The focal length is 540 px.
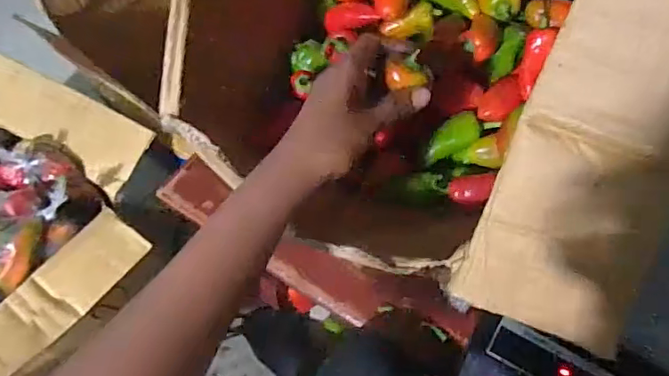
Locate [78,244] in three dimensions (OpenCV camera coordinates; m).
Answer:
(-0.318, 0.067, 0.752)

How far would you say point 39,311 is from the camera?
2.383 ft

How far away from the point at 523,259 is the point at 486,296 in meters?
0.034

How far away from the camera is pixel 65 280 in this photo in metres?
0.740

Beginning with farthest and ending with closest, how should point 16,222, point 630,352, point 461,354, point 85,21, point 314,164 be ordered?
point 85,21 → point 16,222 → point 461,354 → point 630,352 → point 314,164

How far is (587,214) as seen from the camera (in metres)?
0.277

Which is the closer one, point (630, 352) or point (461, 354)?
point (630, 352)

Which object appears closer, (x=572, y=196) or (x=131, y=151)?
(x=572, y=196)

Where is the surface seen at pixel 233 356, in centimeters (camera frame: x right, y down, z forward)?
(-16.6, 29.0, 100.7)

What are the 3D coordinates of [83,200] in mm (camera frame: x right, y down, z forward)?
(-320, 12, 763)

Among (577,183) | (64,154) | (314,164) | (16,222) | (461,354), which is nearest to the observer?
(577,183)

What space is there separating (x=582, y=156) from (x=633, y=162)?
0.083 ft

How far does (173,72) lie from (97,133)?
428 millimetres

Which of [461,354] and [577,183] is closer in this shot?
[577,183]

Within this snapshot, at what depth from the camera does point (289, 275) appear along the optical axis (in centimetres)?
59.5

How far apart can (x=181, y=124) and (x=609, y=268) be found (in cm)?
31.0

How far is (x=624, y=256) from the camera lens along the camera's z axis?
0.897 feet

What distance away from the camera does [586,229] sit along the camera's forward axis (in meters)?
0.279

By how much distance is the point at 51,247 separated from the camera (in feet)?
2.471

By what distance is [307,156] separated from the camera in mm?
345

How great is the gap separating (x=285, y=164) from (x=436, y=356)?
11.65 inches

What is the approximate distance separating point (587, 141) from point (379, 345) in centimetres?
35.7

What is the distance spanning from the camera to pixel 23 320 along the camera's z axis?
2.360 ft
